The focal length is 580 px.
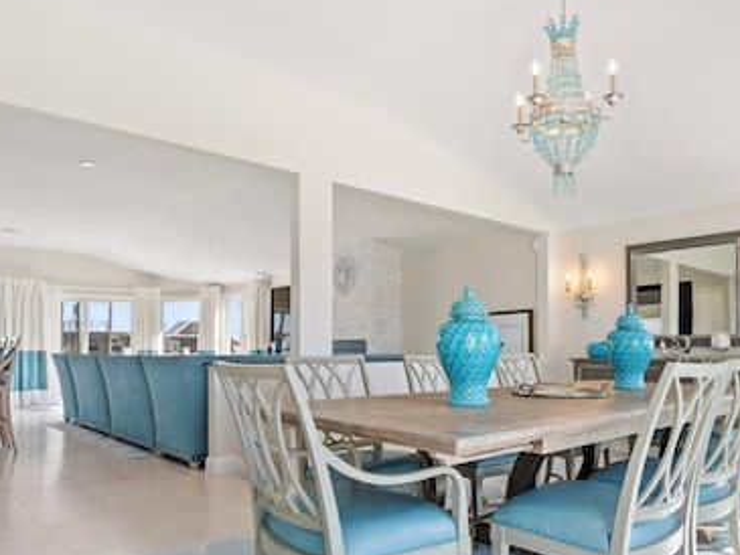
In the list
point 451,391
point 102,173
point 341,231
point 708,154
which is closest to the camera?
point 451,391

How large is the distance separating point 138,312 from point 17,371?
220 centimetres

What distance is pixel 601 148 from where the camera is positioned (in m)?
4.30

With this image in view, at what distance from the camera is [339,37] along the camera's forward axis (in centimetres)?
353

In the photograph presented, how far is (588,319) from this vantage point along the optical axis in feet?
17.7

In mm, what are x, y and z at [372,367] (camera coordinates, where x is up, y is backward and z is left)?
(-640, -4004, -22)

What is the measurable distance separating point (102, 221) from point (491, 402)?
7.14 m

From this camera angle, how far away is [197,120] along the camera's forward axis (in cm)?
348

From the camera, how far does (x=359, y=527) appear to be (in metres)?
1.43

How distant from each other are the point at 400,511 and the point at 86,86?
8.90ft

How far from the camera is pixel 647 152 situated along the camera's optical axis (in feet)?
13.8

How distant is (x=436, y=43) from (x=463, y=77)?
0.37 metres

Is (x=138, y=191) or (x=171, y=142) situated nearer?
(x=171, y=142)

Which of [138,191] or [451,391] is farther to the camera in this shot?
[138,191]

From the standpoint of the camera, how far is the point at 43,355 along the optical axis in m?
9.93

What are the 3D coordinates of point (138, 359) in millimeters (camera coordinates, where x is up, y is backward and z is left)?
(-677, -4722, 1835)

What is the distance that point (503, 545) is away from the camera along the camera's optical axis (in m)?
1.61

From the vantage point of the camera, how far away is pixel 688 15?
3017 millimetres

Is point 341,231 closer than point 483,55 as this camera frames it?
No

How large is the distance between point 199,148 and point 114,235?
20.0 feet

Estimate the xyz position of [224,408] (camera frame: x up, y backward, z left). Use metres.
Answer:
(-0.94, -4.10, 1.02)

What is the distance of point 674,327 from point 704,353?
680mm

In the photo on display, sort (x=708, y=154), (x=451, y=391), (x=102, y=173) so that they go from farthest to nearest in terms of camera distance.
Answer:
(x=102, y=173) > (x=708, y=154) > (x=451, y=391)
